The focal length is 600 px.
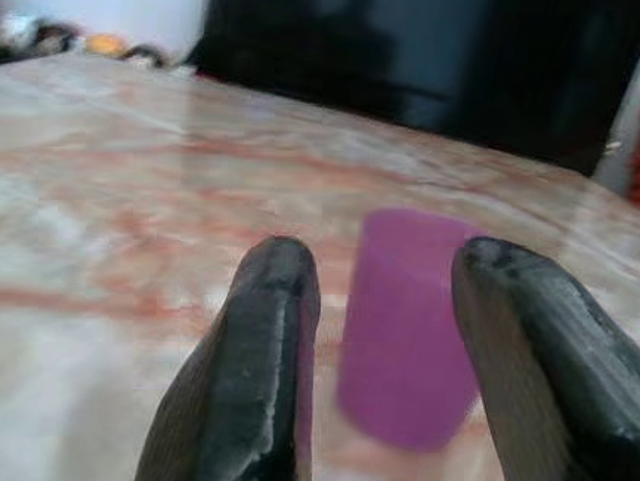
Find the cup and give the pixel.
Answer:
(410,329)

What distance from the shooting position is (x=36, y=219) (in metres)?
0.345

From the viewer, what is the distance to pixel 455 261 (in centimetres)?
10.0

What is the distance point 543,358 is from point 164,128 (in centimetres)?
56.8

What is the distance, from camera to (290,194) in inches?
19.64

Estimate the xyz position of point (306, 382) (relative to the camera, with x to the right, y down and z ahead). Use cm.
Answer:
(-0.1, 1.6, 7.1)

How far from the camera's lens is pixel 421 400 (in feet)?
0.758

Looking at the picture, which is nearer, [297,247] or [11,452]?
[297,247]

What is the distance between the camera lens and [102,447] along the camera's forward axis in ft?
0.655

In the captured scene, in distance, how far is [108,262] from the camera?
32.0 centimetres

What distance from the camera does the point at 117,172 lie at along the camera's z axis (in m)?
0.449

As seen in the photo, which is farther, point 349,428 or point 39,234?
point 39,234

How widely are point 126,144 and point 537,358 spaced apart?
50.0 centimetres

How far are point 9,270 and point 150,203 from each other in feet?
0.428

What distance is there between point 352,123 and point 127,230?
1.600 ft

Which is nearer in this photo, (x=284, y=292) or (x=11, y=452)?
(x=284, y=292)

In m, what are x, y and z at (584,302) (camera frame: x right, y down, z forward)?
(0.032, 0.007, 0.072)

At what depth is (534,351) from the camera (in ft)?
0.226
